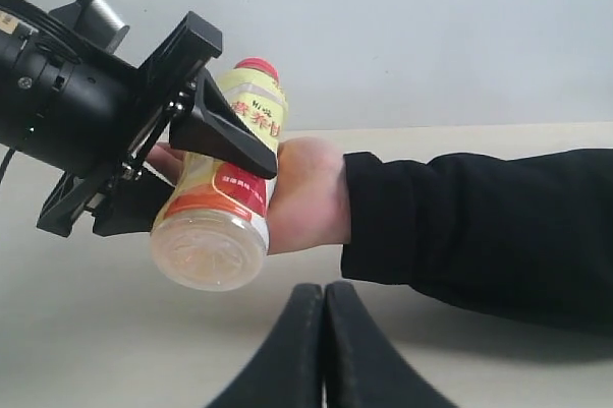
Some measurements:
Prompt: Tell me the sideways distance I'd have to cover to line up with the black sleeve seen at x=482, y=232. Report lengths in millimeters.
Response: Right 104 millimeters

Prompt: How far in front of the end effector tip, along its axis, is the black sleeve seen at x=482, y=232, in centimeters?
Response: 18.2 centimeters

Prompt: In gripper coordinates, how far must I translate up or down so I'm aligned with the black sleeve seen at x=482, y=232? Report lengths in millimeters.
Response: Down 67 millimeters

